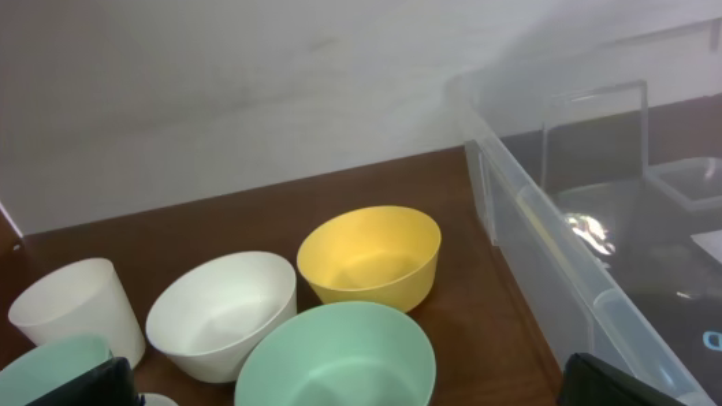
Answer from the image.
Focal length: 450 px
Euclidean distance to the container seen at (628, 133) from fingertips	450 millimeters
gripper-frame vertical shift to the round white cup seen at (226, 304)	Down by 165 millimeters
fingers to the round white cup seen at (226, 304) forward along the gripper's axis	250 millimeters
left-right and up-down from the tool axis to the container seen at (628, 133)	Right by 269 millimeters and down by 39 millimeters
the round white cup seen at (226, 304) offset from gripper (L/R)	Left by 113 millimeters
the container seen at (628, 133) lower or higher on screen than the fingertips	Higher
